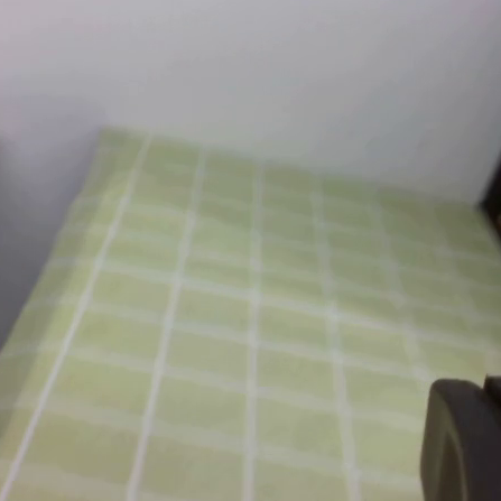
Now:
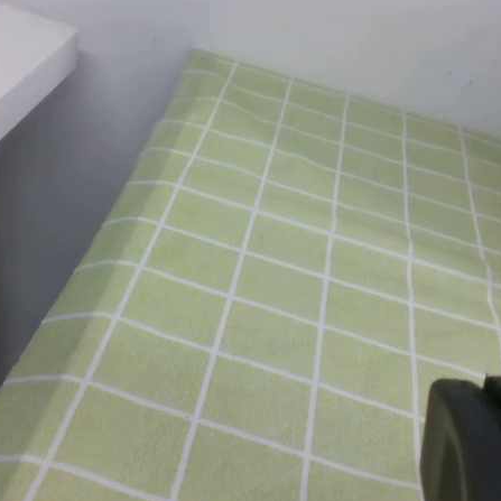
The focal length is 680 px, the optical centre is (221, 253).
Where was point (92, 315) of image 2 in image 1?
[16, 403]
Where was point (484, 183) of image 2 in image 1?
[397, 234]
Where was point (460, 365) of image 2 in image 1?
[388, 416]
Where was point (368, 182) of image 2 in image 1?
[287, 242]
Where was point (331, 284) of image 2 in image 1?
[258, 348]
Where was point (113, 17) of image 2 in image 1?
[26, 100]
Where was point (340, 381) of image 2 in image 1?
[272, 447]
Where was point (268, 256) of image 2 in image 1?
[193, 325]
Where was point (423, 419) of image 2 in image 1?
[357, 477]
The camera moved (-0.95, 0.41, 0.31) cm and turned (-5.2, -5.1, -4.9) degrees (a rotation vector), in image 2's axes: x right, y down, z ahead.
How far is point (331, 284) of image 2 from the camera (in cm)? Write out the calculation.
Match in image 1: (258, 348)
Lens distortion: small
With the camera's turn undone = (258, 348) rotated by (5.2, 5.1, 4.9) degrees = (313, 292)
Shift in x = 313 - 331 = -18 px
Pixels from centre = 313 - 221 = 92 px
Depth = (focal length * move right - pixels from centre * move ahead) / shift = (680 * (-0.95) - 92 * 0.31) / (-18) = (-646 - 28.52) / (-18) = -674.52 / (-18) = 37.5 cm
